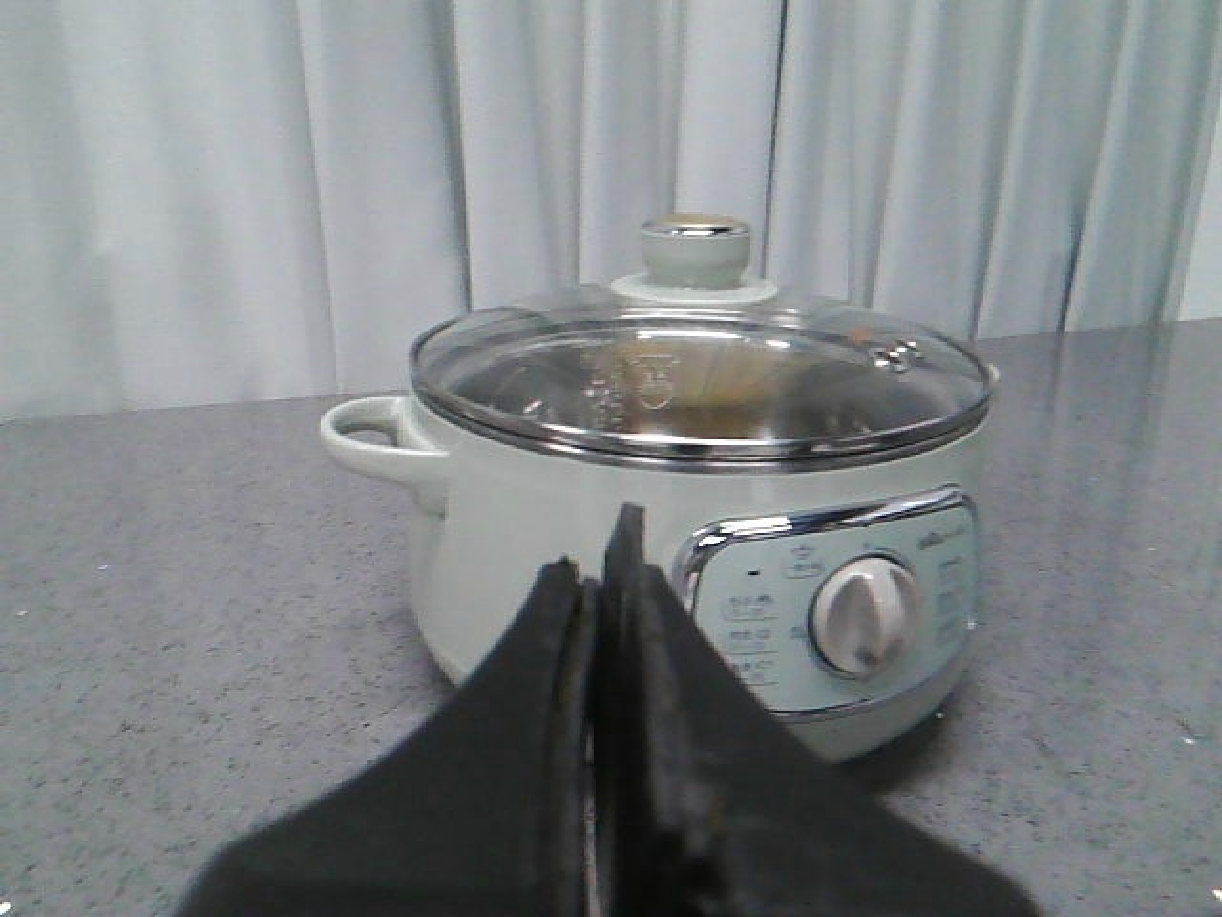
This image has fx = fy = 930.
the chrome knob at (867, 606) grasp width: 3.9 centimetres
the chrome knob at (867, 606) z-depth: 29.8 centimetres
estimated depth of the pot at (799, 583): 29.6 centimetres
